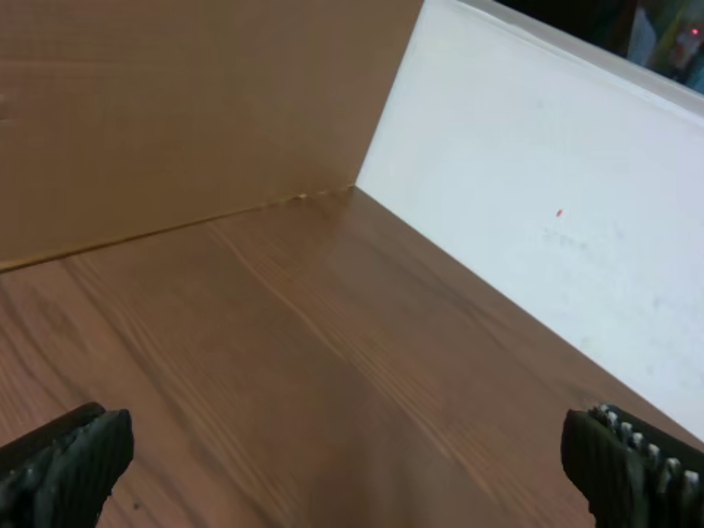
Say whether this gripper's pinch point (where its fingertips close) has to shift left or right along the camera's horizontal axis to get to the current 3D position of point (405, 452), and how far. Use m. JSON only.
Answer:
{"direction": "right", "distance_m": 0.057}

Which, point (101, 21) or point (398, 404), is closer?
point (101, 21)

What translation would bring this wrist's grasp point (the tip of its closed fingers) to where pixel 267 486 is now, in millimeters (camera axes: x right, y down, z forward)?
(-74, 164, 327)

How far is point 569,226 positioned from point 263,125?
1.545 ft

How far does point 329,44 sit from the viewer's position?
0.659 metres

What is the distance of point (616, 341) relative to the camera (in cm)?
71.0

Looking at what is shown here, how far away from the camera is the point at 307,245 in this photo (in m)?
0.733

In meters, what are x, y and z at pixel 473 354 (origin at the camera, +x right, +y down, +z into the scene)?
(0.167, 0.124, 0.657)

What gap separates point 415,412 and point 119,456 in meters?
0.486

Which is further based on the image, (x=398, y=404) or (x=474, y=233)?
(x=474, y=233)

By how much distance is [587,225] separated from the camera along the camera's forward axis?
2.272 ft

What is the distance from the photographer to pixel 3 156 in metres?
0.440

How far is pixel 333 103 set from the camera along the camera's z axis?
0.743m

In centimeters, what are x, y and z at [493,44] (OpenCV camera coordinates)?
(21.0, -32.5, 70.4)

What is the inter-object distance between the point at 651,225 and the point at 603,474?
67.3 cm

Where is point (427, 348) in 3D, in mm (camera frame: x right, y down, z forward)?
(100, 112, 635)

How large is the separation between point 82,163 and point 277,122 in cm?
26.9

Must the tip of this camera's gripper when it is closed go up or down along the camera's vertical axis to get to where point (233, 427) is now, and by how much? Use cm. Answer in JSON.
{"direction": "down", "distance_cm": 12.3}

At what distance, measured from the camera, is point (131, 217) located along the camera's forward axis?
59.4cm

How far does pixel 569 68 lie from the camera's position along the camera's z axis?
65.0cm

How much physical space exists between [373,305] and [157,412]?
319 mm

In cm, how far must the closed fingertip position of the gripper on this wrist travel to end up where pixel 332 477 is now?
39.1

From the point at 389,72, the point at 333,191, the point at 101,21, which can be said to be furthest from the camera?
the point at 333,191

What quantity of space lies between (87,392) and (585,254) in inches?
26.08

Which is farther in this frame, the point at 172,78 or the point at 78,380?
the point at 172,78

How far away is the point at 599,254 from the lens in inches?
27.28

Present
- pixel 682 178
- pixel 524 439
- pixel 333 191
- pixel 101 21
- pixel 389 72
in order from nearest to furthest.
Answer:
1. pixel 101 21
2. pixel 524 439
3. pixel 682 178
4. pixel 389 72
5. pixel 333 191
